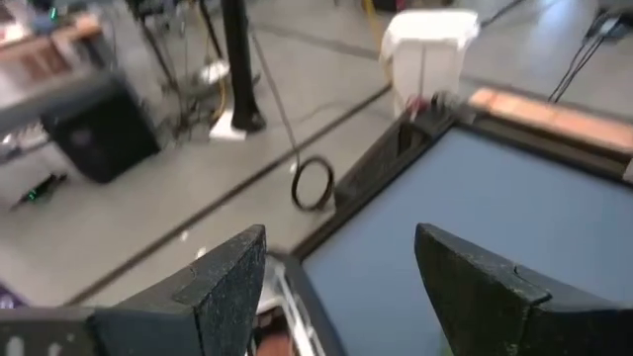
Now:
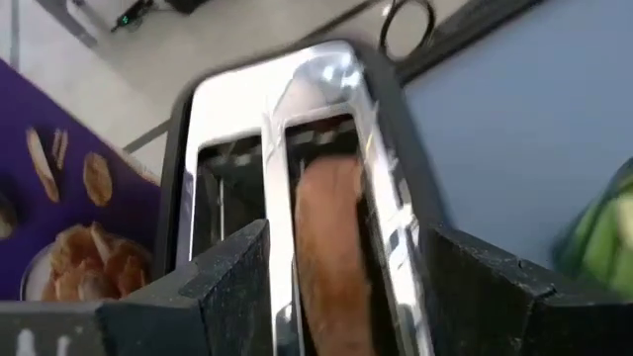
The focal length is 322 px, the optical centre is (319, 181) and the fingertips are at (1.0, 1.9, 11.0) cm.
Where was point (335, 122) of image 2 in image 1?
[271, 311]
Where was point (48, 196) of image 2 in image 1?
out of view
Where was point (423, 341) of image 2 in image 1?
out of view
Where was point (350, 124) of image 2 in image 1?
[280, 310]
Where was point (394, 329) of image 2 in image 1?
out of view
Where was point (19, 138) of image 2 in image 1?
out of view
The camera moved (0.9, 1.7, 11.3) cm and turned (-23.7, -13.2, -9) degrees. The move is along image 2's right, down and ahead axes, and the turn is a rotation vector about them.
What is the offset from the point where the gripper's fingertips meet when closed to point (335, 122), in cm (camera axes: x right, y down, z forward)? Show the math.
In image 1: (271, 311)
Lens distortion: too large to triangulate
Estimated depth ≈ 14.3 cm
Right of the camera = (x - centre x) * depth / focal length = (335 - 319) * 14.3 / 322 = 0.7 cm
Down from the camera = (y - centre y) * depth / focal length = (122 - 181) * 14.3 / 322 = -2.6 cm
Offset = (right, down, depth) - fingertips = (0.7, -2.6, 14.3) - (1.0, 1.9, 11.0) = (-0.3, -4.5, 3.3) cm
Would closing now pinch that exact spot? no
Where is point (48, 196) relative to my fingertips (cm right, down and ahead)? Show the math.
In image 1: out of view, so can't triangulate
Estimated depth ≈ 14.0 cm
Right of the camera = (x - centre x) * depth / focal length = (48 - 319) * 14.0 / 322 = -11.8 cm
Down from the camera = (y - centre y) * depth / focal length = (196 - 181) * 14.0 / 322 = 0.7 cm
Offset = (right, down, depth) - fingertips = (-11.8, 0.7, 14.0) - (1.0, 1.9, 11.0) = (-12.8, -1.2, 3.0) cm
Would closing now pinch that exact spot? no
